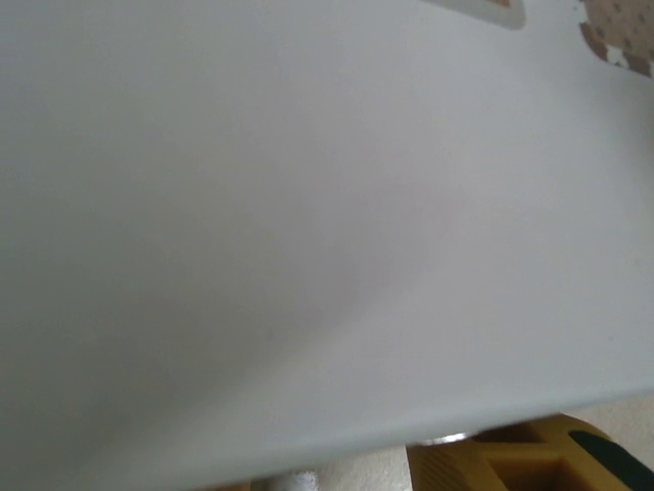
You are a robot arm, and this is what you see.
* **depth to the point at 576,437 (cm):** 6.1
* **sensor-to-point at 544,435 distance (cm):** 6.2
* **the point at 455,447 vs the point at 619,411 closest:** point at 455,447
